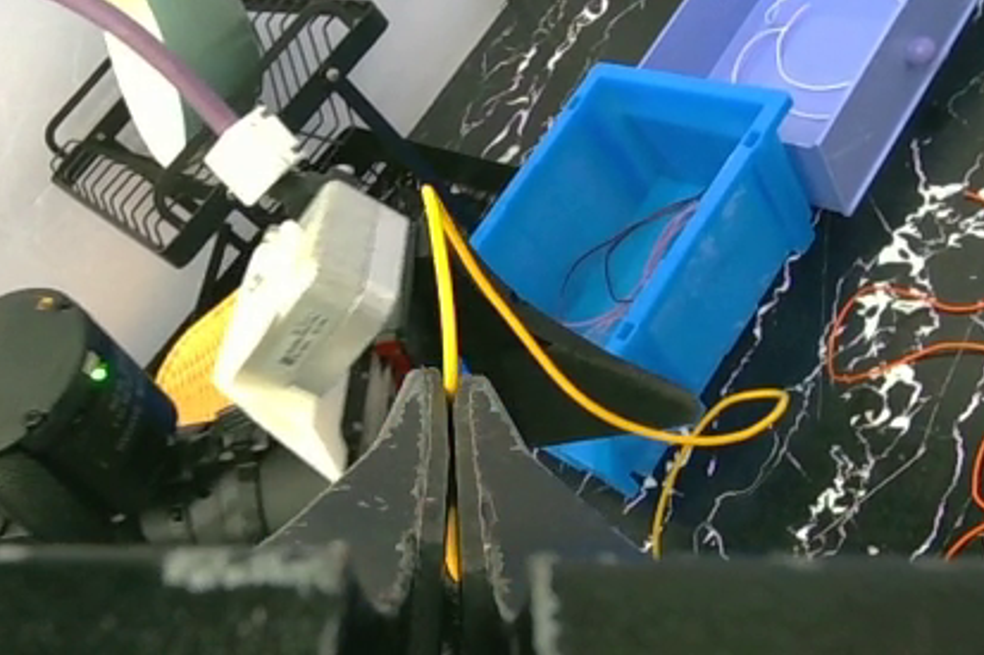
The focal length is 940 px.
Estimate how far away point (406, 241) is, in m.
0.243
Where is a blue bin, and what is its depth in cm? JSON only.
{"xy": [639, 141], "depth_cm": 66.8}
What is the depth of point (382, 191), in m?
0.882
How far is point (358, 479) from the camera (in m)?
0.098
